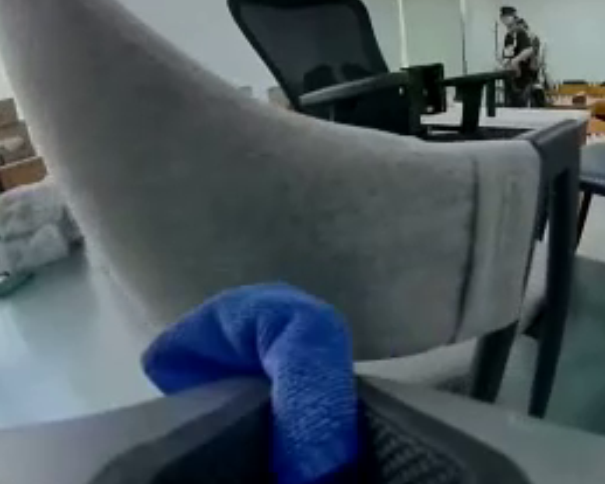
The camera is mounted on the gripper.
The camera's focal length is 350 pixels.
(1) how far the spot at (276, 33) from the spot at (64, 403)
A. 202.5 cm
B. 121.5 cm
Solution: B
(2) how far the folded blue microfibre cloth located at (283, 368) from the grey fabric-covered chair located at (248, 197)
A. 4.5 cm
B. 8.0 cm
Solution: B
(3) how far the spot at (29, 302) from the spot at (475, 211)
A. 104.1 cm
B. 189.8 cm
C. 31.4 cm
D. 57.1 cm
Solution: B
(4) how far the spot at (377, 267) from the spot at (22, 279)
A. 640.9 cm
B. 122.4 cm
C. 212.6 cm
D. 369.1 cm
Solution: C
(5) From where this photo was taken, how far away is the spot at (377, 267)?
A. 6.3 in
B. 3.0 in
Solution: A
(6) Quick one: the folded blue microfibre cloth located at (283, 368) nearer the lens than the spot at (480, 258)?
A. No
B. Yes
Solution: B
